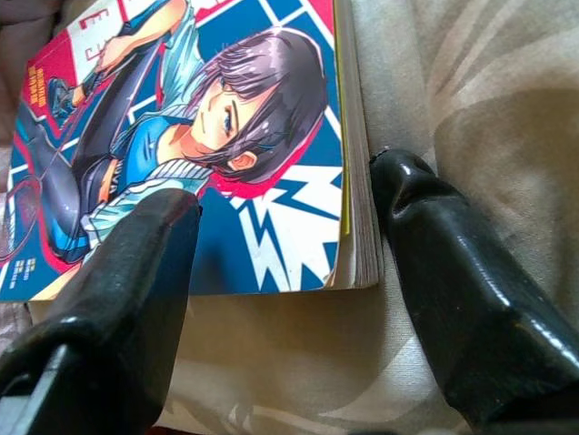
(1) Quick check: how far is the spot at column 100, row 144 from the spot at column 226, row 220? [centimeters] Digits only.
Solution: 9.5
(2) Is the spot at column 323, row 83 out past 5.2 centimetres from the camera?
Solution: yes
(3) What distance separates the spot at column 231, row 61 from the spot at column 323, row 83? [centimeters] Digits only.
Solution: 4.2
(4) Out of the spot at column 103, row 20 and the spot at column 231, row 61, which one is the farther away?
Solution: spot at column 103, row 20
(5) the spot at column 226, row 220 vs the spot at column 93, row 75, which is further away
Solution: spot at column 93, row 75
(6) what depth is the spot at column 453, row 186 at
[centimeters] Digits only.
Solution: 8.9
